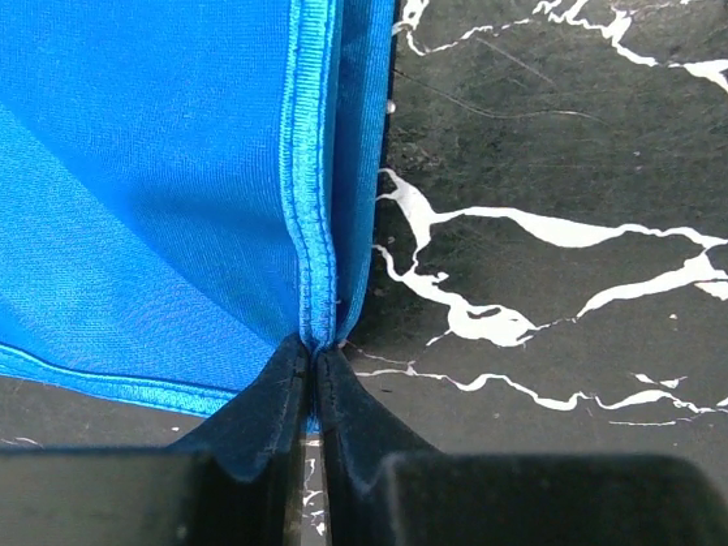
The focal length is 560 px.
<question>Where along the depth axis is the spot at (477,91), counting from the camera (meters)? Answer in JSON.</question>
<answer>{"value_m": 0.118}</answer>
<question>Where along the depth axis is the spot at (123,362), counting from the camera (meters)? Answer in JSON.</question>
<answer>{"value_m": 0.160}</answer>
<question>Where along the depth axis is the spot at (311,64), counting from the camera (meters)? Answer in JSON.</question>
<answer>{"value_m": 0.110}</answer>
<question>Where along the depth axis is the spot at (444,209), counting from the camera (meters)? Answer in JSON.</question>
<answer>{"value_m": 0.129}</answer>
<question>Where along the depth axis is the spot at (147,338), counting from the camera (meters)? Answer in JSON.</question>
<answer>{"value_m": 0.155}</answer>
